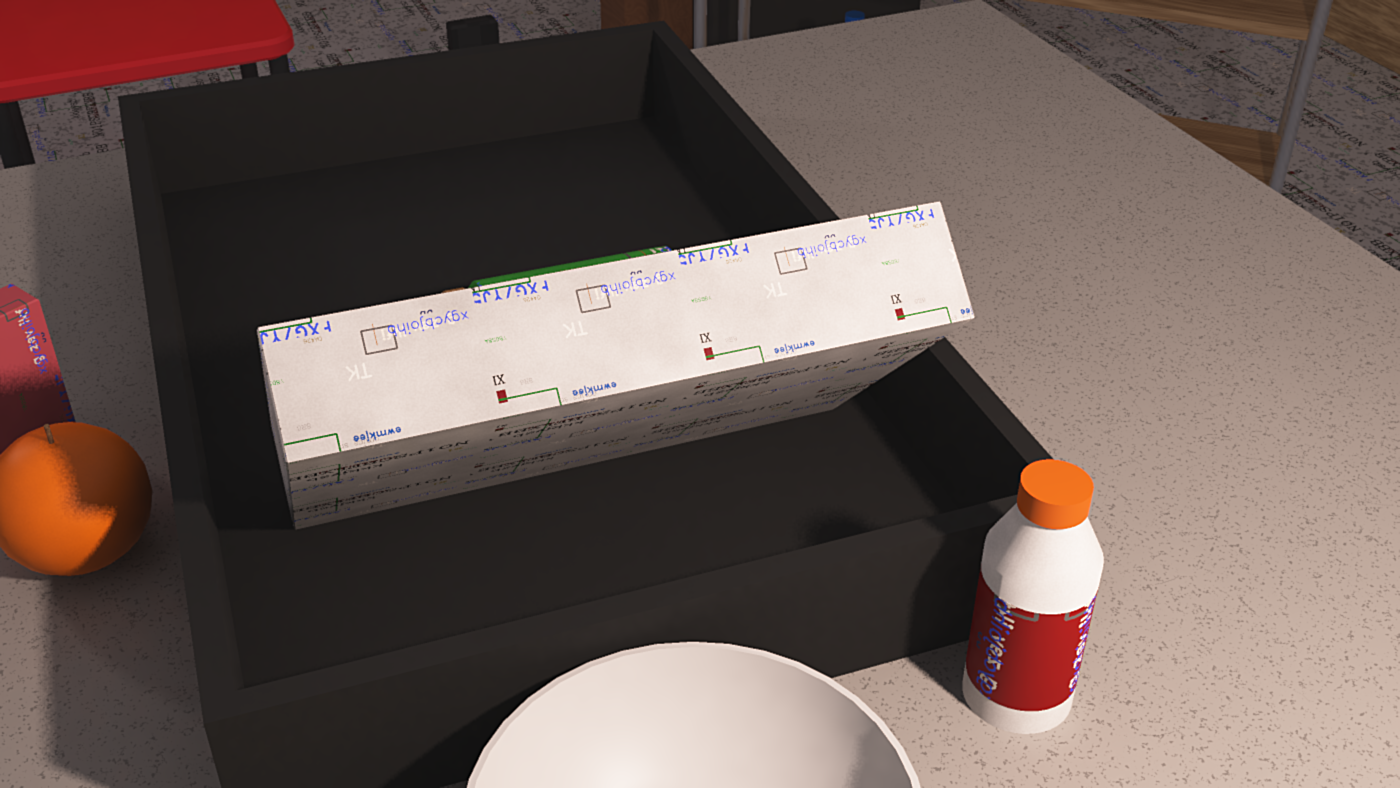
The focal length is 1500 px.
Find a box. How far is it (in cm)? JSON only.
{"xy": [600, 360], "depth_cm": 63.9}
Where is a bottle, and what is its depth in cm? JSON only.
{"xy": [1034, 602], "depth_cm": 63.5}
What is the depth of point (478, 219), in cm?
104.9
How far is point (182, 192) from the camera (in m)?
1.077
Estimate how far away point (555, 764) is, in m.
0.628
